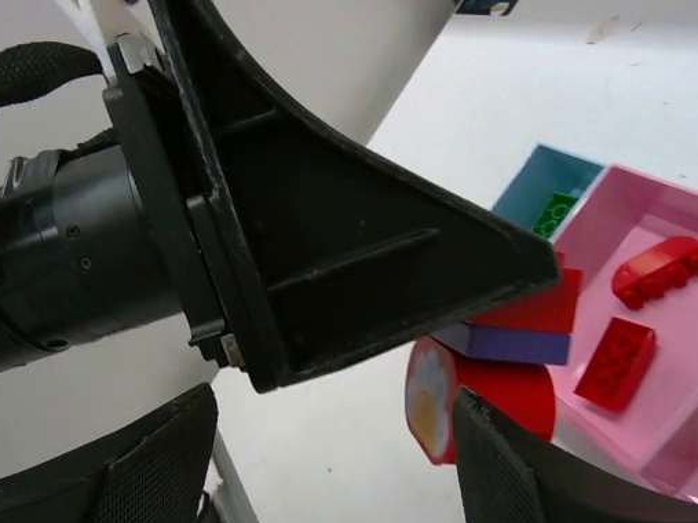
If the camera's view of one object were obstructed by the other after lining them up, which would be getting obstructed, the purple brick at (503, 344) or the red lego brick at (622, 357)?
The red lego brick

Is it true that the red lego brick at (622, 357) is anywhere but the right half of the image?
No

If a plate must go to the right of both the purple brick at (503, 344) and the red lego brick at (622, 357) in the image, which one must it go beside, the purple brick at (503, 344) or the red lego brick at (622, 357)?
The red lego brick

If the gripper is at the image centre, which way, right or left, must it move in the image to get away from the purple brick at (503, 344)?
Left

